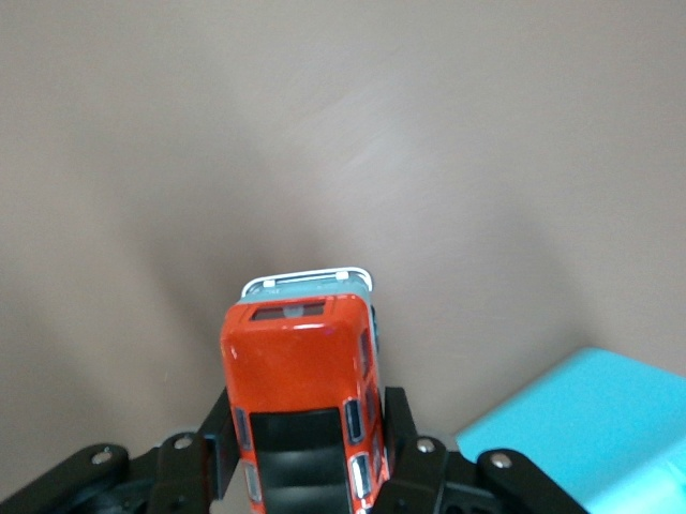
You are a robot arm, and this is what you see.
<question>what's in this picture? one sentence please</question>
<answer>a black gripper is holding an orange toy vehicle above a plain greyish surface, with a bright blue block-like object off to the right.</answer>
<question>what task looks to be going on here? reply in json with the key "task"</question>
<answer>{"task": "gripping and moving a toy vehicle"}</answer>
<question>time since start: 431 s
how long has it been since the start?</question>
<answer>it's been 431 seconds since the start.</answer>
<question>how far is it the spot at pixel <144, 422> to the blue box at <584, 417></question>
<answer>9.8 inches.</answer>
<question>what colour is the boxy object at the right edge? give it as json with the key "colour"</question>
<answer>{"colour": "light blue"}</answer>
